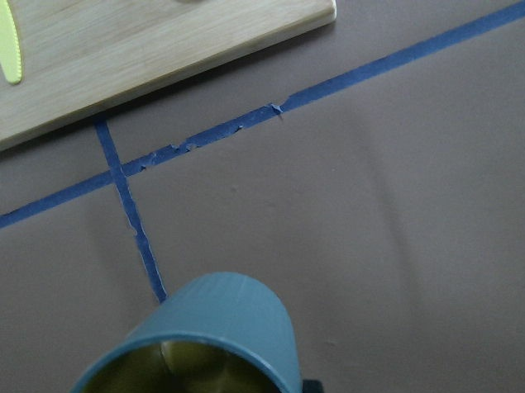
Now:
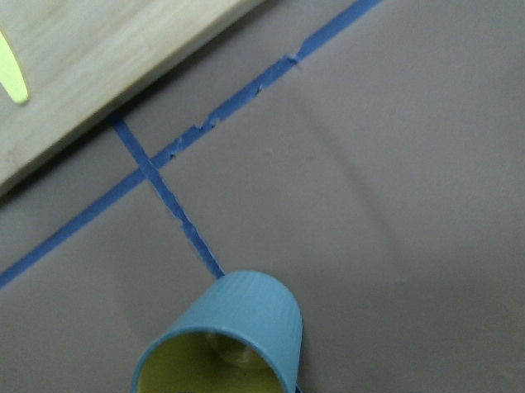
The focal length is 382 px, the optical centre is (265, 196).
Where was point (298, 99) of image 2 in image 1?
[272, 146]
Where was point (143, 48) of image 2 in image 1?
[140, 63]
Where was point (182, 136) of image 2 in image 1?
[157, 152]
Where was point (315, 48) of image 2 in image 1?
[299, 104]
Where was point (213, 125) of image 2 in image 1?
[189, 150]
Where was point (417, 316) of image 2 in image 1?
[333, 377]
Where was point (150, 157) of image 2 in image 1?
[122, 163]
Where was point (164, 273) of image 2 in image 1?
[107, 277]
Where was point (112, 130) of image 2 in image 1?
[93, 129]
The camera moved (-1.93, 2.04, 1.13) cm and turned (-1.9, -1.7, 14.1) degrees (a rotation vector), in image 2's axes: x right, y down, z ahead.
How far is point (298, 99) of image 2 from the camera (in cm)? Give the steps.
In image 1: (272, 146)
Lens distortion: small
Corrected for the turn = (272, 146) rotated by (1.9, 1.7, -14.1) degrees = (269, 132)
Shift in y = 132 - 99 = 33 px
Pixels from centre = 132 - 196 = -64 px
Depth = (focal length × move down - pixels from centre × move ahead) / shift = (382 × 2.04 - (-64) × 1.13) / 33 = (779.28 - (-72.32)) / 33 = 851.6 / 33 = 25.8 cm
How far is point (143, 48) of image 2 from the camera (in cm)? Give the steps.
In image 1: (140, 63)
Lens distortion: small
Corrected for the turn = (140, 63) rotated by (1.9, 1.7, -14.1) degrees = (121, 84)
Shift in y = 84 - 48 = 36 px
Pixels from centre = 84 - 196 = -112 px
Depth = (focal length × move down - pixels from centre × move ahead) / shift = (382 × 2.04 - (-112) × 1.13) / 36 = (779.28 - (-126.56)) / 36 = 905.84 / 36 = 25.2 cm
